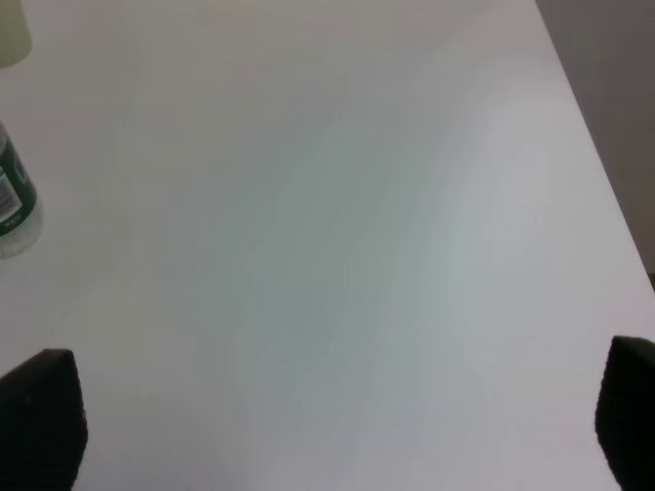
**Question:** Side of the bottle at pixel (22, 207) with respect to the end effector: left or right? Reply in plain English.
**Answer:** The bottle at pixel (22, 207) is positioned to the gripper's left.

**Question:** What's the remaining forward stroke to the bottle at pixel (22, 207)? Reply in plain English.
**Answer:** The gripper's remaining advance to be level with the bottle at pixel (22, 207) is 27.5cm.

